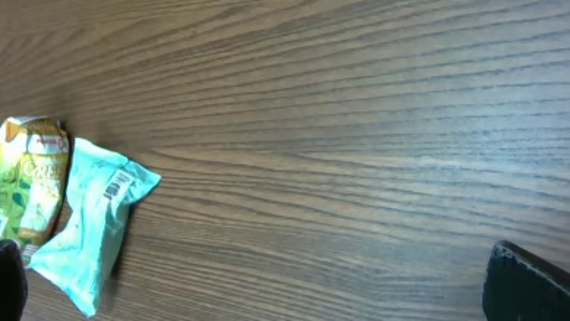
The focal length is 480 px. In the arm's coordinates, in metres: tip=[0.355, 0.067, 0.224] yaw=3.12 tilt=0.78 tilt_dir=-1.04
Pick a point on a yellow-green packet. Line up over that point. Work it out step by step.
Yellow-green packet: at (19, 188)
Where the gripper would land: (423, 222)
Error right in the image ~ -0.334 m
Error up in the image ~ 0.020 m
Image right, in the arm's axes = (cos(yaw), sin(yaw)) = (cos(3.12), sin(3.12)) = (-1.000, 0.022)
Image up, in the arm's axes = (-sin(yaw), cos(yaw)) = (-0.022, -1.000)
Move = error right * image right + error up * image up = -0.334 * (-1.000, 0.022) + 0.020 * (-0.022, -1.000) = (0.334, -0.027) m
New position = tip + move = (0.355, 0.067) + (0.334, -0.027) = (0.689, 0.040) m
Distance to move = sqrt(0.334**2 + (-0.027)**2) = 0.335 m
Lined up before the move (within 0.02 m)? 0.335 >= 0.02, so no
